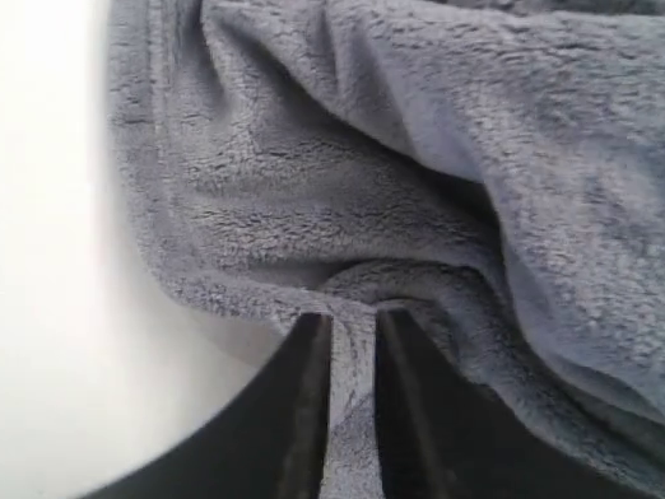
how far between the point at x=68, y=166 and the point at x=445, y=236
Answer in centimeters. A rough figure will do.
About 14 centimeters, straight-line.

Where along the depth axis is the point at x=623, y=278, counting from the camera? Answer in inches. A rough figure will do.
Maybe 6 inches.

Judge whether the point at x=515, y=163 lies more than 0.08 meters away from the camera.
yes

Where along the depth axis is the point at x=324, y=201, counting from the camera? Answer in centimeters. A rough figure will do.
Maybe 21 centimeters.

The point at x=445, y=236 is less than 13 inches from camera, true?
yes

